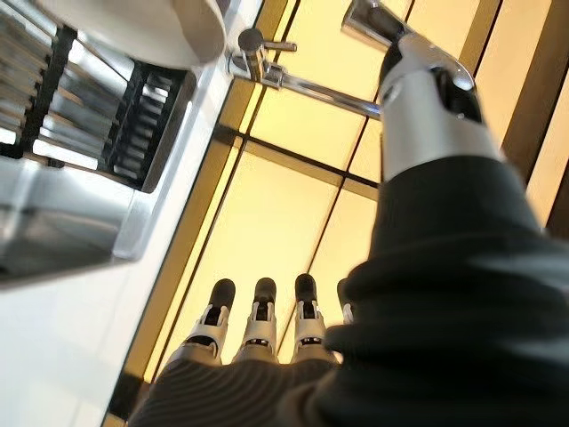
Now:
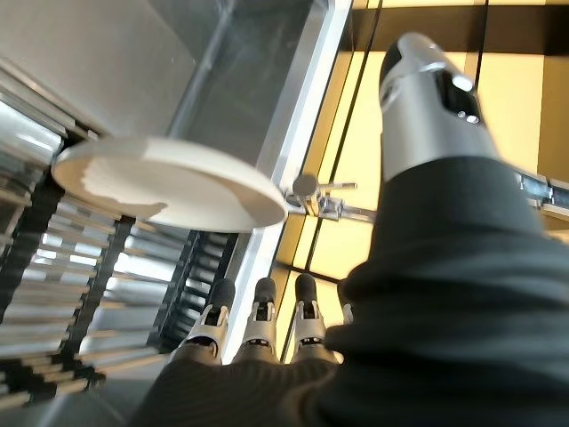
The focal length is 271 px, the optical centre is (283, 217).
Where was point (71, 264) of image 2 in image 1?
[16, 62]
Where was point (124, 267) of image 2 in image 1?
[69, 85]
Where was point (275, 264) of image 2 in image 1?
[218, 128]
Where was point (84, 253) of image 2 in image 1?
[29, 53]
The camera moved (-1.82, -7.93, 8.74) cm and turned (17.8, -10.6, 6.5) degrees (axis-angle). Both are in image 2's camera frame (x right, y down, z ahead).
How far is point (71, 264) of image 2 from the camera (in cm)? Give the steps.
Match in image 1: (16, 62)
Lens distortion: small
Corrected for the turn = (16, 62) rotated by (-17.8, 10.6, -6.5) degrees = (111, 193)
Parallax in y = 193 - 264 = -71 px
Pixels from centre = 193 - 217 = -24 px
Depth = (focal length · move down - pixels from centre · move ahead) / parallax = (271 · (-7.93) - (-24) · 8.74) / (-71) = (-2149.03 - (-209.76)) / (-71) = -1939.27 / (-71) = 27.3 cm
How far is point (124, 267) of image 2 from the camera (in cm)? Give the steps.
Match in image 1: (69, 85)
Lens distortion: small
Corrected for the turn = (69, 85) rotated by (-17.8, 10.6, -6.5) degrees = (146, 204)
Parallax in y = 204 - 267 = -63 px
Pixels from centre = 204 - 217 = -13 px
Depth = (focal length · move down - pixels from centre · move ahead) / parallax = (271 · (-7.93) - (-13) · 8.74) / (-63) = (-2149.03 - (-113.62)) / (-63) = -2035.41 / (-63) = 32.3 cm
